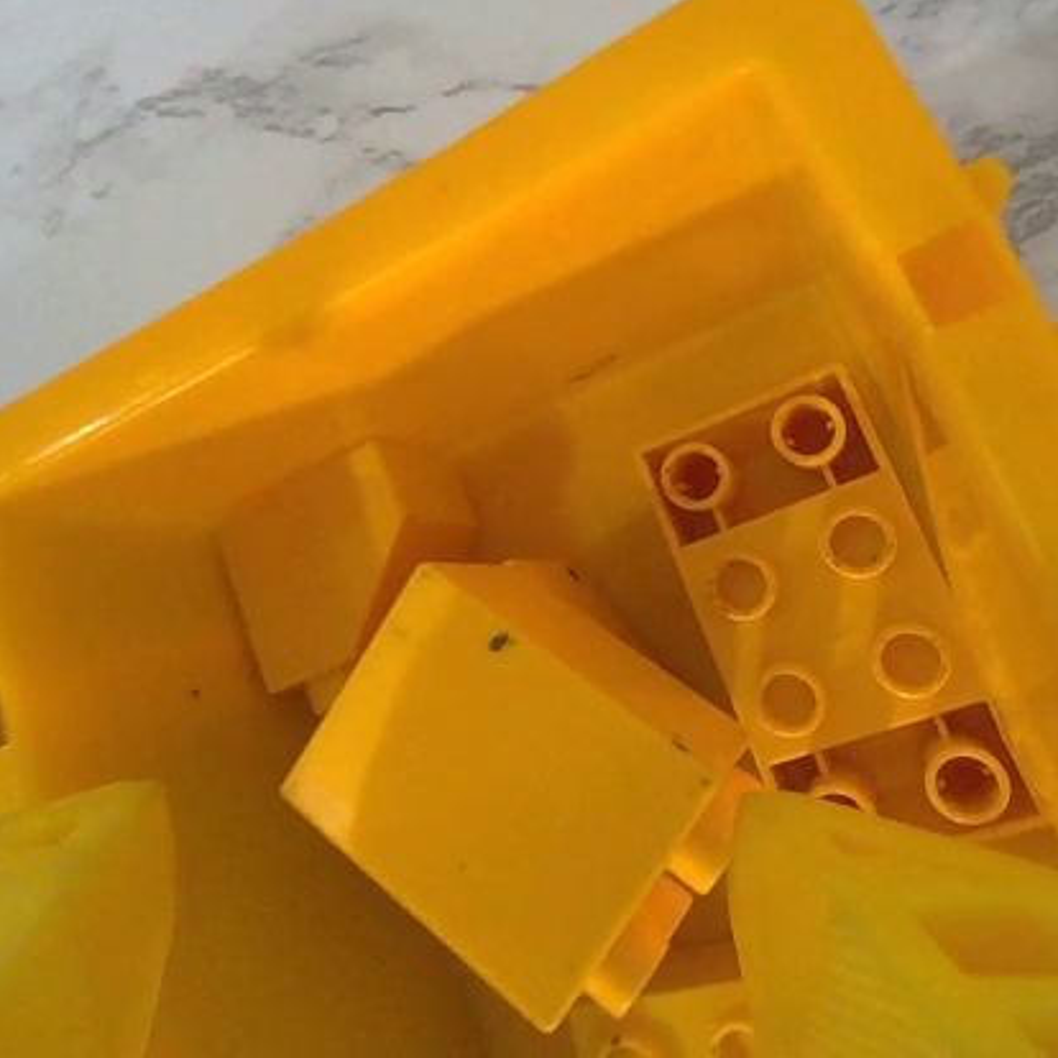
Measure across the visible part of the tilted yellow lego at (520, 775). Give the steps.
True size ≈ 5.1 cm
Endpoints: (372, 647), (681, 915)
Size in the image = √((681 − 372)² + (915 − 647)²) = 409 px
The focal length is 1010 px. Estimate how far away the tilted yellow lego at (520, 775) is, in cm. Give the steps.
Distance = focal length × true size / size in the image = 1010 × 5.1 / 409 = 12.6 cm
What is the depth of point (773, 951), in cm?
8.2
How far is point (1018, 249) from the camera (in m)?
0.149
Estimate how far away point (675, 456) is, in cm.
14.2
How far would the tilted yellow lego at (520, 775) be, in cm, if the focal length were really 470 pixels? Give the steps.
Distance = focal length × true size / size in the image = 470 × 5.1 / 409 = 5.9 cm
